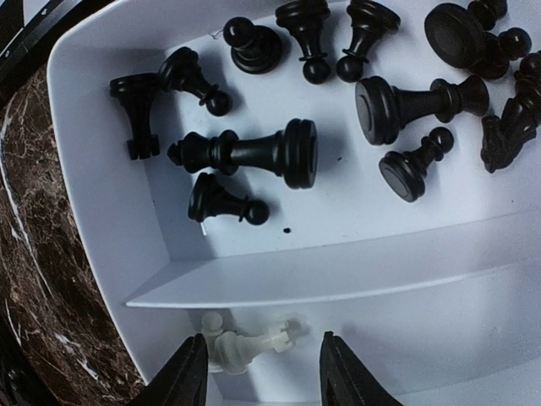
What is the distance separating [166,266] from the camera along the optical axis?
101mm

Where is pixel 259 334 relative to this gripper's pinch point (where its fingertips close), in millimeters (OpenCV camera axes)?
(-2, -1, 12)

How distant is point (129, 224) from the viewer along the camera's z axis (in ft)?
0.288

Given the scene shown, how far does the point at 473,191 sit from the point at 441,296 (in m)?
0.039

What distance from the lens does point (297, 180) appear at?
7.3 centimetres

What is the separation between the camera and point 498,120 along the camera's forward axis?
64mm

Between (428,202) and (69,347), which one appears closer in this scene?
(428,202)

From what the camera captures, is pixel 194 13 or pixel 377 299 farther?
pixel 377 299

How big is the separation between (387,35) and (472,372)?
0.456 ft

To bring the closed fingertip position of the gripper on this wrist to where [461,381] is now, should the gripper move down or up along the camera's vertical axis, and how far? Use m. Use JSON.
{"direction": "down", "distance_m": 0.029}

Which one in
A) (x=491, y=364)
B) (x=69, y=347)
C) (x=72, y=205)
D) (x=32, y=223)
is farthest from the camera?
(x=69, y=347)

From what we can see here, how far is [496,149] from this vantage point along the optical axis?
0.219 feet

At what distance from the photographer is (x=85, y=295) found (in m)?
0.130

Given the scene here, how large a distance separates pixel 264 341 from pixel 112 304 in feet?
0.189

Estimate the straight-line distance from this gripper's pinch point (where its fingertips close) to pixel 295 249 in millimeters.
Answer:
38

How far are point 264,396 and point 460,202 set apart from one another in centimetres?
11.7

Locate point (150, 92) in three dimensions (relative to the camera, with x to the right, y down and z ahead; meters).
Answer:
(-0.036, -0.036, 0.084)

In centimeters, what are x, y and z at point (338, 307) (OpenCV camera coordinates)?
(2.7, 3.7, 9.6)

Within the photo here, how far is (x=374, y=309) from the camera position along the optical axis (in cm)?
9.4

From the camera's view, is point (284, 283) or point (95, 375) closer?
point (284, 283)

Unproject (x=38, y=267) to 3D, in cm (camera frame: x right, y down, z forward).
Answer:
(-13.6, 3.9, 13.6)

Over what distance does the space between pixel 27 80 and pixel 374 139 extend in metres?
0.164

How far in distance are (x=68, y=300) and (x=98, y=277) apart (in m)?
0.098

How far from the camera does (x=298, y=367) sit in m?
0.107

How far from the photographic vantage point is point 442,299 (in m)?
0.087

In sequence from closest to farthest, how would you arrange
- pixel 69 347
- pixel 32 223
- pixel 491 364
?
pixel 491 364, pixel 32 223, pixel 69 347

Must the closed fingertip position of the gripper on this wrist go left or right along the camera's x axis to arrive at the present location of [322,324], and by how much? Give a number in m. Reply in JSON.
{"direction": "right", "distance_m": 0.022}
